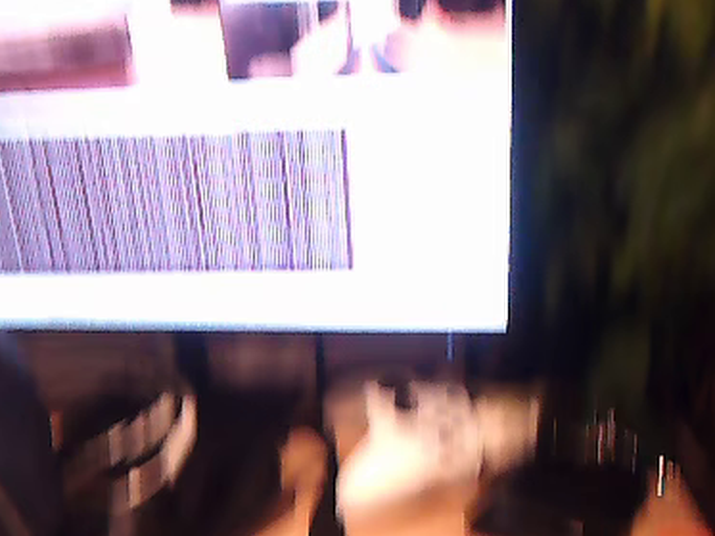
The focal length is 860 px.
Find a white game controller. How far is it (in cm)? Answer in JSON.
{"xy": [434, 437], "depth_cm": 57.5}
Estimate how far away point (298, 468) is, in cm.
63.0
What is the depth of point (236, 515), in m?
0.577
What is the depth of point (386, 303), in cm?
57.5
